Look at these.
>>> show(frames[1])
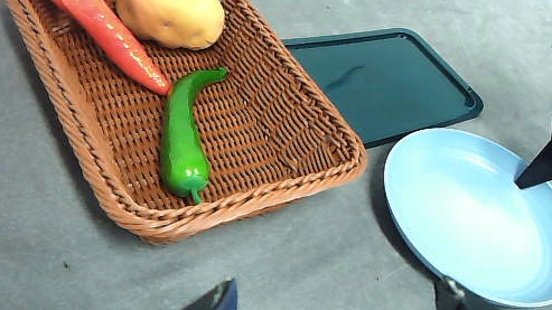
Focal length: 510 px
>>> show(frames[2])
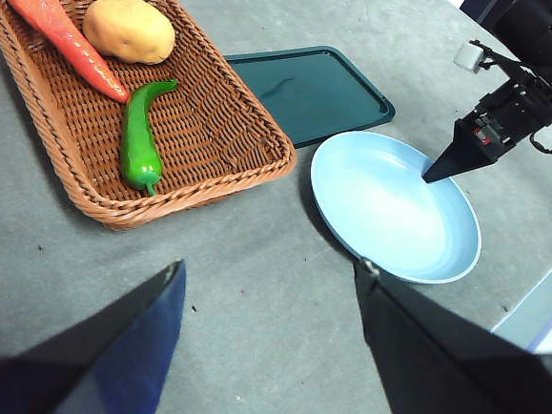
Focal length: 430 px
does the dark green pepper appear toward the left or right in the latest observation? Left.
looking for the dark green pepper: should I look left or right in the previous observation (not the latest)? Left.
